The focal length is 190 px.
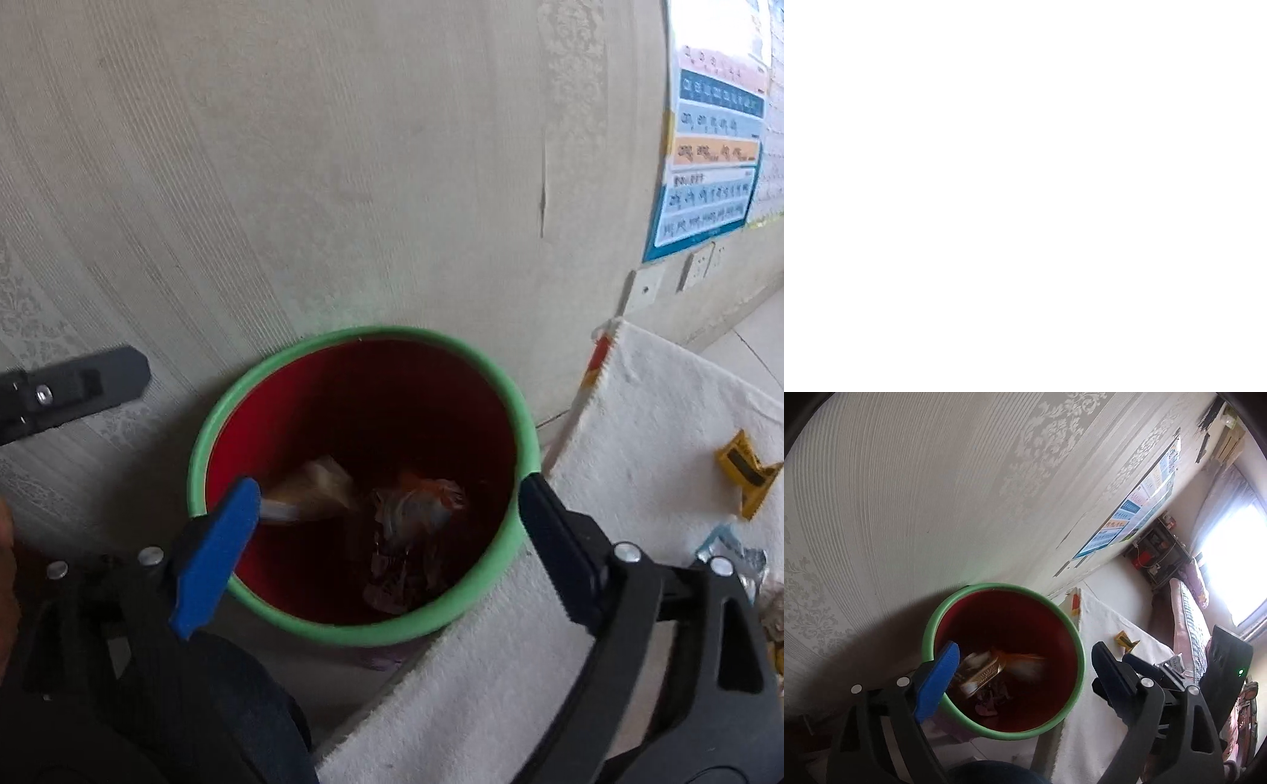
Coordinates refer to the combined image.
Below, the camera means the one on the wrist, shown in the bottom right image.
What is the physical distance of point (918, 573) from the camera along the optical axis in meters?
0.188

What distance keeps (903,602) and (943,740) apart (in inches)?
21.38

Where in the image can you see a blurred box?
[980,672]

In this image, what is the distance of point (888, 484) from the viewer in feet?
0.275

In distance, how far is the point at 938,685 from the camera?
3.12 inches

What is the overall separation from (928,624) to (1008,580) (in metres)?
0.221

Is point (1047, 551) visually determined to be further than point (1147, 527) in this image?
No

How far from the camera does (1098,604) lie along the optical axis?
44.9cm

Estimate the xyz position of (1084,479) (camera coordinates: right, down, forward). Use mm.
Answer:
(90, -177, 233)

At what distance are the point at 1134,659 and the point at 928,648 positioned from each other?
25.0 cm

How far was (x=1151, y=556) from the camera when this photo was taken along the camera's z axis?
199.4 centimetres

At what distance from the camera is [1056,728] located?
23.0cm

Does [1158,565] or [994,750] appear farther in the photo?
[1158,565]

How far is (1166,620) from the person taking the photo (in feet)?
4.186

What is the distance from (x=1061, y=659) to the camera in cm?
31.0

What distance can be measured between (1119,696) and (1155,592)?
8.361 feet

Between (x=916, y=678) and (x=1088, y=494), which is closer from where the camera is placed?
(x=916, y=678)

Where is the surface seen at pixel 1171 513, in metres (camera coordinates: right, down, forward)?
(1.977, -1.114, 1.746)
